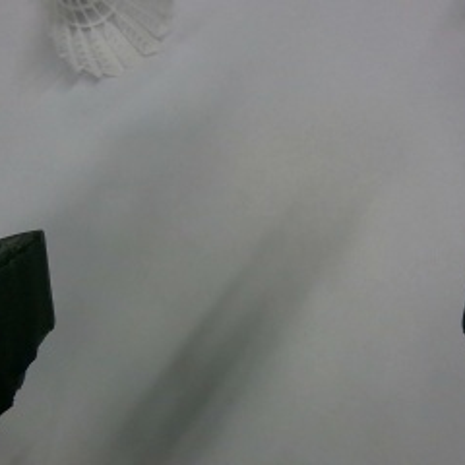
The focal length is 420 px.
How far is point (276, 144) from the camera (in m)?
0.218
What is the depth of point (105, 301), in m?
0.193
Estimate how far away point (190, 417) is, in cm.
18.3
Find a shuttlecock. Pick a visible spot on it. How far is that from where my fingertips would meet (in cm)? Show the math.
Where the fingertips would meet: at (254, 260), depth ≈ 11.4 cm
Shuttlecock: at (107, 33), depth ≈ 22.9 cm
Forward = object depth - fingertip depth = 22.9 - 11.4 = 11.5 cm
Right of the fingertips ≈ -7.1 cm
Down from the fingertips ≈ -11.6 cm
Straight-line distance = √(forward² + right² + down²) = √(11.5² + (-7.1)² + (-11.6)²) = 17.8 cm
